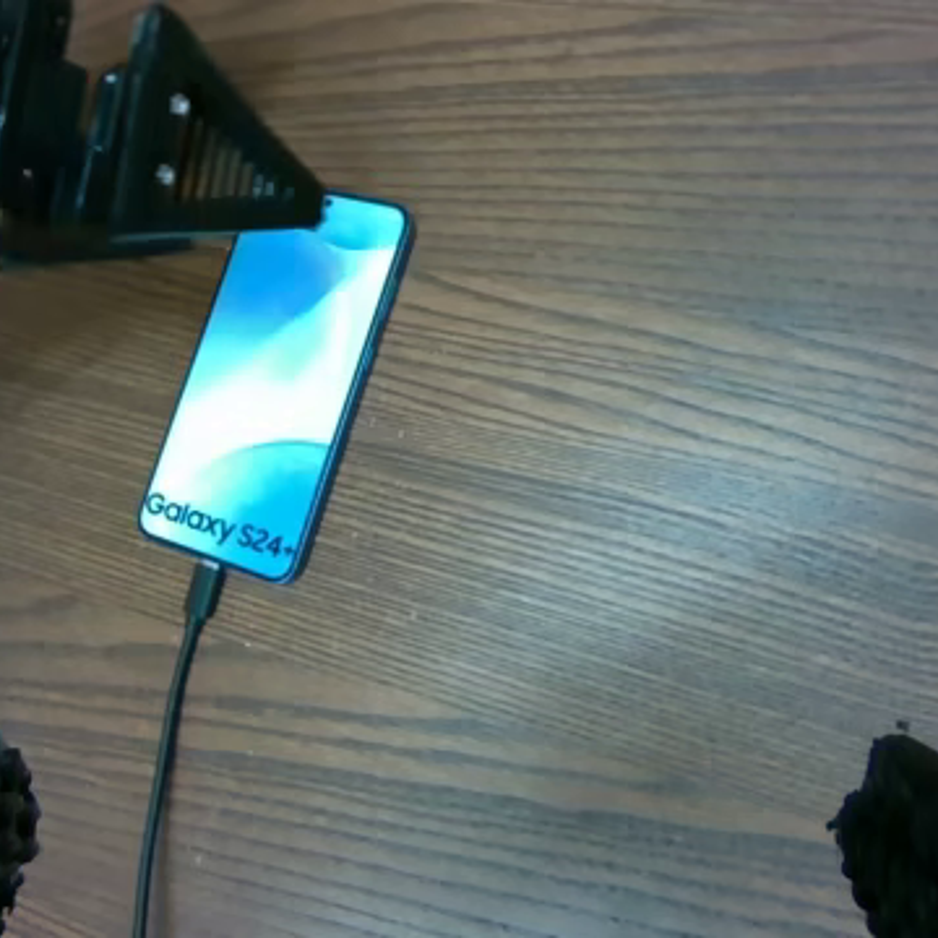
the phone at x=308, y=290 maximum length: 16 centimeters.
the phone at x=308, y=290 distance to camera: 34 centimeters.
